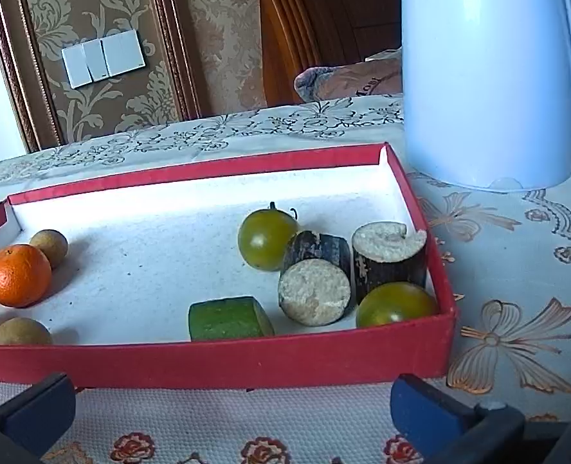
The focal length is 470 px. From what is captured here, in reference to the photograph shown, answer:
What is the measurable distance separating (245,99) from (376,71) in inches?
14.22

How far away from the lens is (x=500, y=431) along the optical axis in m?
0.08

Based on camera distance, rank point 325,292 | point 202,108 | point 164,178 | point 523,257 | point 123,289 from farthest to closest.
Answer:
point 202,108 → point 164,178 → point 123,289 → point 523,257 → point 325,292

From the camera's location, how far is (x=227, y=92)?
1.20 meters

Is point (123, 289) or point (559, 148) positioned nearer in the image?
point (123, 289)

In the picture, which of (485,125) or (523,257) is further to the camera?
(485,125)

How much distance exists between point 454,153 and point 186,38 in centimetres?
91.0

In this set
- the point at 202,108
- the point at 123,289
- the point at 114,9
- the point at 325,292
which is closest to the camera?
the point at 325,292

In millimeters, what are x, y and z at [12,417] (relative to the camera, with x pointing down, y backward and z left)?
(39, -84, 57)

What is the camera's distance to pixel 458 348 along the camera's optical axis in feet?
0.65

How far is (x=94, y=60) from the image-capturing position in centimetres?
90.9

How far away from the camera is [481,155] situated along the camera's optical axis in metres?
0.32

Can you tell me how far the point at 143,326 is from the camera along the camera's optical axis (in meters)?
0.24

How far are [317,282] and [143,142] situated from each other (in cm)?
41.2

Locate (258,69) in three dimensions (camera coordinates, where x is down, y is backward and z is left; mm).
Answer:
(-441, -1246, 65)

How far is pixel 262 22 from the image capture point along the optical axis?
115.8 centimetres

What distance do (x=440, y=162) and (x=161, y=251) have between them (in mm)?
212

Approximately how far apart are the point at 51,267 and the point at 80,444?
143 mm

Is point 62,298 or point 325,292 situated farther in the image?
point 62,298

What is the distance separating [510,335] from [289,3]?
1.11 m

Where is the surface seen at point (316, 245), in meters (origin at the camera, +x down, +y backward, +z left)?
(0.006, -0.218, -0.014)

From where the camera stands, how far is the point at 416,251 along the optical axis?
206 millimetres

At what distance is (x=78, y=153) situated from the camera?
581 mm
